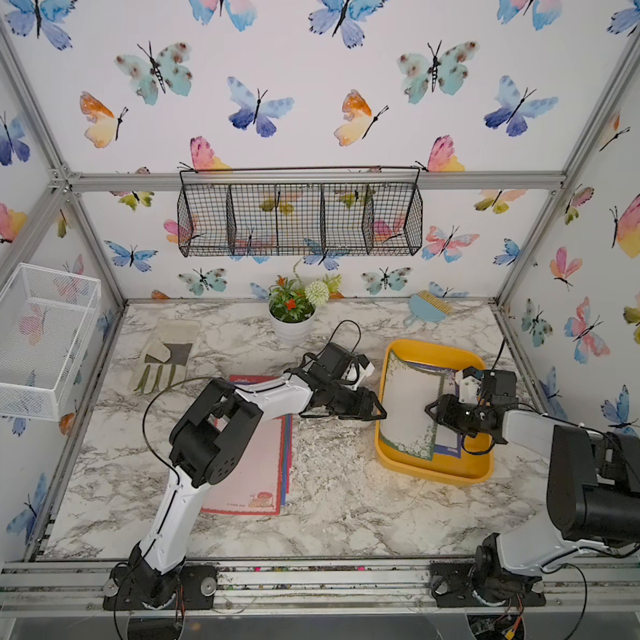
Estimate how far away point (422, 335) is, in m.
1.156
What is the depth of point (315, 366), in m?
0.813
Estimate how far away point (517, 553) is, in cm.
60.9
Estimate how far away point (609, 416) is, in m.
0.855
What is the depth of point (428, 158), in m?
0.940
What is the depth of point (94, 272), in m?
1.127
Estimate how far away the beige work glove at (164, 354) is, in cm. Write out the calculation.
Edge pixels: (142, 347), (186, 361)
True size ≈ 13.4 cm
Size in pixels = √((186 - 142)² + (361 - 347)²) = 46 px
Focal length ≈ 400 px
Distance = focal length · true size / size in pixels = 400 · 13.4 / 46 = 116.5 cm
